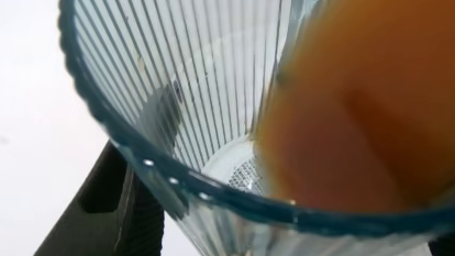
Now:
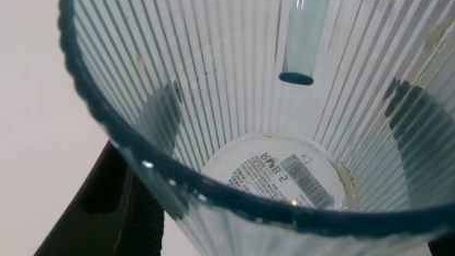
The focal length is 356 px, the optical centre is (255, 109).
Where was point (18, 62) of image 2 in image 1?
out of view
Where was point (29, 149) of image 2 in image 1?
out of view
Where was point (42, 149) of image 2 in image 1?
out of view
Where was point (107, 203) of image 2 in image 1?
on the gripper
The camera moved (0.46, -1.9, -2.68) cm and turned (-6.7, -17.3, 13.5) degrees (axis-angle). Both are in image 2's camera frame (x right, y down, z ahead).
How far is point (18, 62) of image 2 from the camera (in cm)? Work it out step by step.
Same point in image 1: out of view, so can't triangulate
Depth by eye ≈ 33.9 cm
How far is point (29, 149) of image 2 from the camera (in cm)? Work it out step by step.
Same point in image 1: out of view, so can't triangulate
Depth by eye ≈ 37.4 cm
